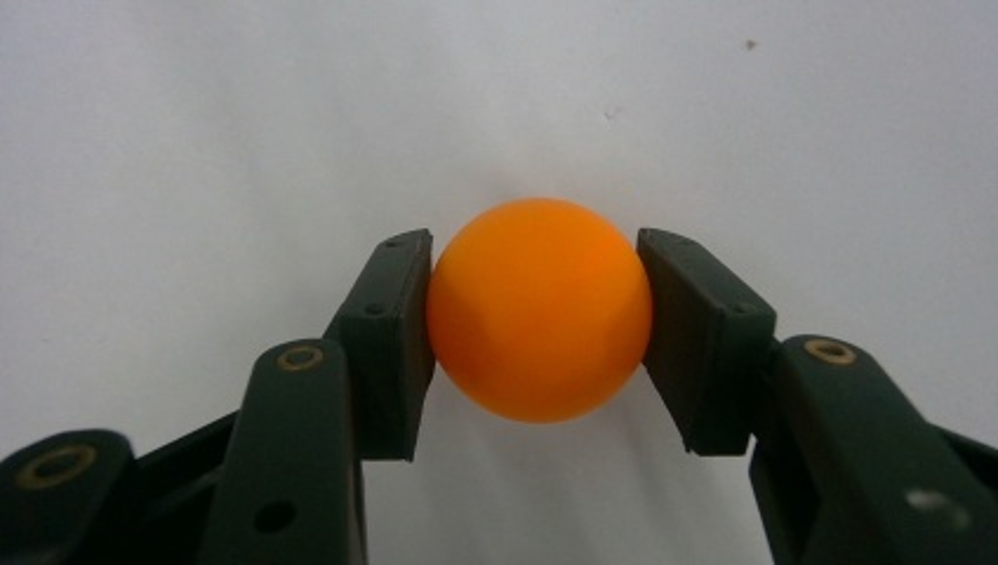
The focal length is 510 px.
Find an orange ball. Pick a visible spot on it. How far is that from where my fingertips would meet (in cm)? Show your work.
Where the fingertips would meet: at (538, 312), depth ≈ 11.2 cm
Orange ball: at (537, 297), depth ≈ 8.7 cm
Ahead = object depth - fingertip depth = 8.7 - 11.2 = -2.5 cm
Right of the fingertips ≈ -0.2 cm
Down from the fingertips ≈ -0.4 cm
Straight-line distance = √(ahead² + right² + down²) = √((-2.5)² + (-0.2)² + (-0.4)²) = 2.5 cm
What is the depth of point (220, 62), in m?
0.137
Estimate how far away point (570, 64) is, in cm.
12.5
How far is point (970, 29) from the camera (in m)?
0.114
